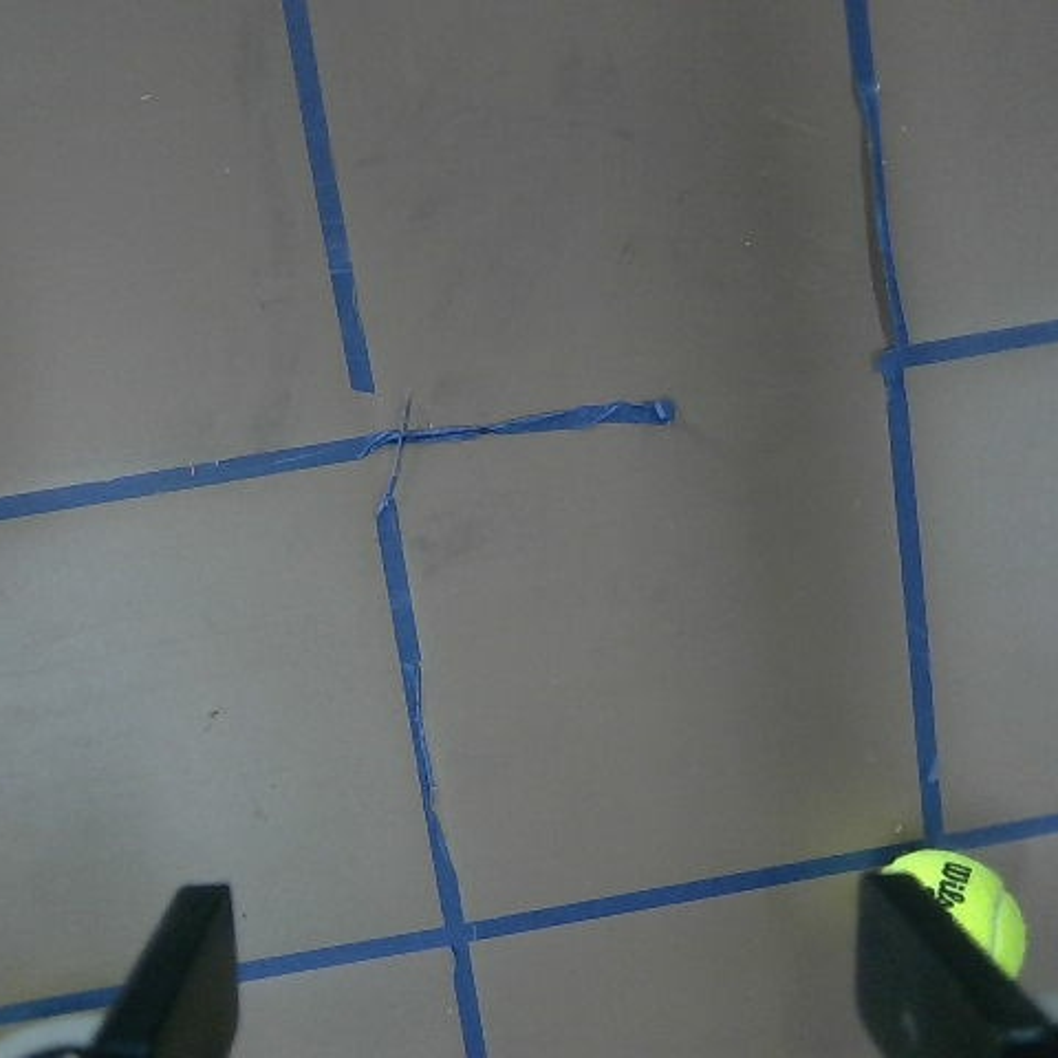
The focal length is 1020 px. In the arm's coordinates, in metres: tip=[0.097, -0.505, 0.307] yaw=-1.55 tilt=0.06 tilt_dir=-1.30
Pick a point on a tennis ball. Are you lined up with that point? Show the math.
Tennis ball: pixel (966, 887)
Where the gripper would land: (455, 600)
Gap right in the picture ≈ 0.219 m
Gap up in the picture ≈ -0.130 m
Picture right, in the arm's axes = (cos(yaw), sin(yaw)) = (cos(-1.55), sin(-1.55)) = (0.021, -1.000)
Picture up, in the arm's axes = (-sin(yaw), cos(yaw)) = (1.000, 0.021)
Move = gap right · picture right + gap up · picture up = 0.219 · (0.021, -1.000) + (-0.130) · (1.000, 0.021) = (-0.125, -0.222) m
New position = tip + move = (0.097, -0.505) + (-0.125, -0.222) = (-0.028, -0.727) m
Distance to move = √((-0.125)² + (-0.222)²) = 0.255 m
Lined up (within 0.02 m)? 0.255 ≥ 0.02, so no
